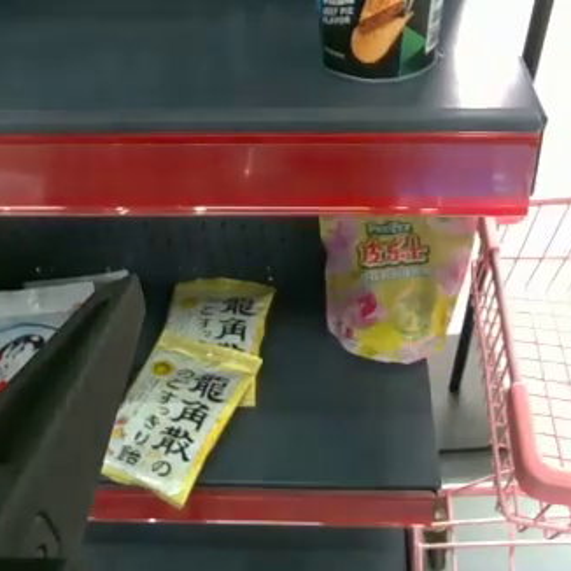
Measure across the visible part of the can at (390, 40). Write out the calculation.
Physical size ≈ 5.8 cm
Opposite edges: (323, 40), (438, 40)
Apparent size = 438 - 323 = 115 px
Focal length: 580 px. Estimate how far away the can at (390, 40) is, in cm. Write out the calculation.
Depth = focal length · physical size / apparent size = 580 · 5.8 / 115 = 29.3 cm
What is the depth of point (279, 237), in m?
0.72
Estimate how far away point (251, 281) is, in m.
0.78
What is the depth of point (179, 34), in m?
0.34
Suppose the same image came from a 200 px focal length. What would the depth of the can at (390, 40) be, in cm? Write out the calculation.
Depth = focal length · physical size / apparent size = 200 · 5.8 / 115 = 10.1 cm
